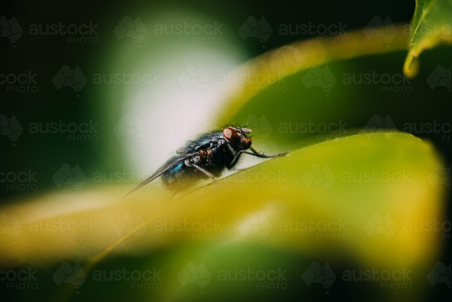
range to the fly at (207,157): 4 centimeters.
